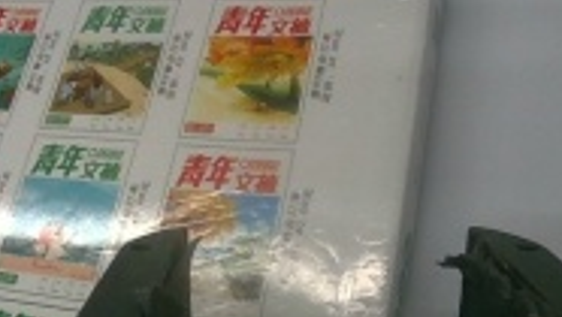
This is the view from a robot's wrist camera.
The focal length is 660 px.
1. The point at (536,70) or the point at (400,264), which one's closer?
The point at (400,264).
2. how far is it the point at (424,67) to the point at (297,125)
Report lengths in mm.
40 mm.
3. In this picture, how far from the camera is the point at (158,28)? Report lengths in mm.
131 mm.
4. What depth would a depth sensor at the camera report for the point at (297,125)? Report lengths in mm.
109 mm.
